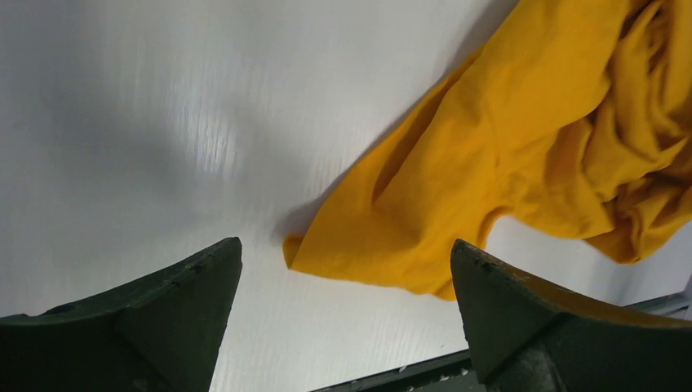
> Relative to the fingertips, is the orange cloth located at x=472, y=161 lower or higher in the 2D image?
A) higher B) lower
A
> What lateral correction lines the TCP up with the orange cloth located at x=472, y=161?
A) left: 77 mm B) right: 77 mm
B
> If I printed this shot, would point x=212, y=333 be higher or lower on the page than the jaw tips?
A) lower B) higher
A
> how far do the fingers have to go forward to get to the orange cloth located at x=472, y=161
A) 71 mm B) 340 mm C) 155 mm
A
